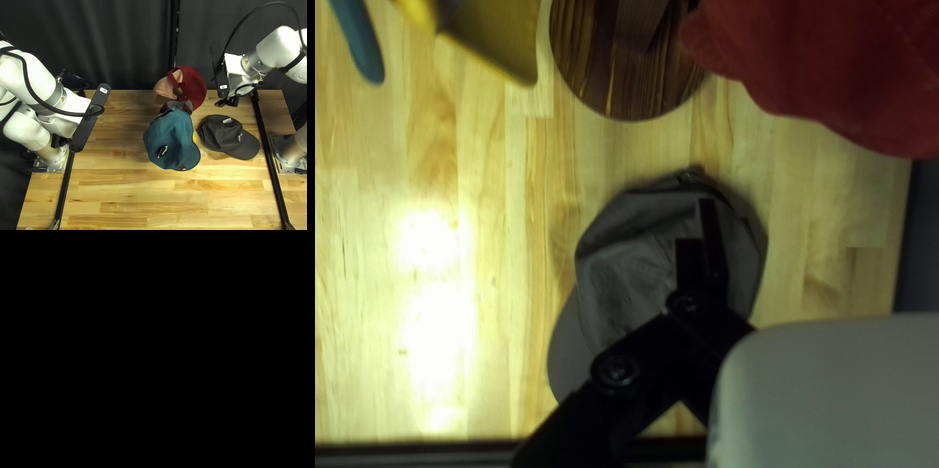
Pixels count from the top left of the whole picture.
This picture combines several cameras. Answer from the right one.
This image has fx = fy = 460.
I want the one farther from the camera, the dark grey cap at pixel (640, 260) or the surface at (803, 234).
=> the surface at (803, 234)
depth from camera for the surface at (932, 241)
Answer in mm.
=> 469 millimeters
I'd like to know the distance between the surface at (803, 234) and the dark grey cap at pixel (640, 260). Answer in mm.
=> 201 millimeters
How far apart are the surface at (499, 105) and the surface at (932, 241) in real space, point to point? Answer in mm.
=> 468 millimeters
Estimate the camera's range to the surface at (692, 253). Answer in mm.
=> 125 millimeters
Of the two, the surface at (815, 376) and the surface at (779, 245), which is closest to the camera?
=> the surface at (815, 376)
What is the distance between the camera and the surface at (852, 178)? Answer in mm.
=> 486 millimeters
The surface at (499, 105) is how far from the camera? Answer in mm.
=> 454 millimeters
